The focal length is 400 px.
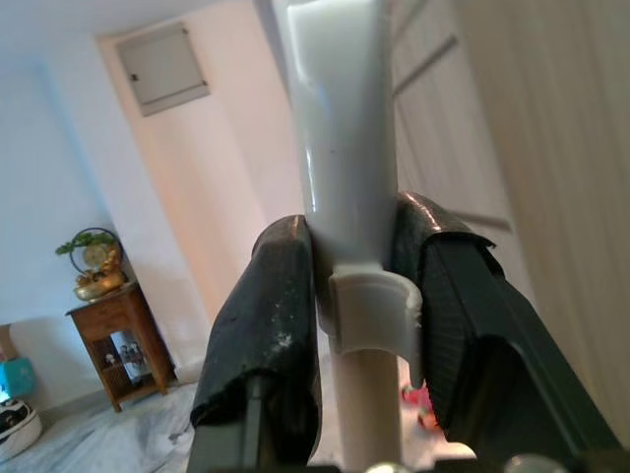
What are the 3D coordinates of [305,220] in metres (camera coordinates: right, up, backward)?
(-0.002, 0.003, -0.084)

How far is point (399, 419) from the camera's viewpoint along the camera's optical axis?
106 millimetres

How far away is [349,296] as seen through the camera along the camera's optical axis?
0.08m

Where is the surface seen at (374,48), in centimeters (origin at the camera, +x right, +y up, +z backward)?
(1.0, 3.2, -7.0)

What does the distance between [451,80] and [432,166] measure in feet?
0.85

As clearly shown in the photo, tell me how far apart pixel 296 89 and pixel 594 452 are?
0.10 meters

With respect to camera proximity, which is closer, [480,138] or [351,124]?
[351,124]

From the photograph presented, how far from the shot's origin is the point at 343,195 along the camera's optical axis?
77mm

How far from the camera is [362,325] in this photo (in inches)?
3.13

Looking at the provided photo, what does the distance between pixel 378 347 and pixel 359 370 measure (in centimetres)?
1.3

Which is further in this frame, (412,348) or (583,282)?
(583,282)

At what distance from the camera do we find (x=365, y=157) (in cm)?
7.5

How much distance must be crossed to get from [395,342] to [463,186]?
79.6 centimetres

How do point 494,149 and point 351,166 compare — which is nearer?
point 351,166

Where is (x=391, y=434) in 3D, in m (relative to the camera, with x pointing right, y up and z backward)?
(0.019, -0.052, -0.103)

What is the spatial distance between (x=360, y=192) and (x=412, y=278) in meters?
0.02

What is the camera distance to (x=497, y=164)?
26.88 inches

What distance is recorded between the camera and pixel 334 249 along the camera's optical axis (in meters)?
0.08

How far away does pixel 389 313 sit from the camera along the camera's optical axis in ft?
0.25

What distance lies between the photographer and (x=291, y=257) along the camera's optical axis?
0.07 meters

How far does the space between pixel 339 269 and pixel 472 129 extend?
0.74 m
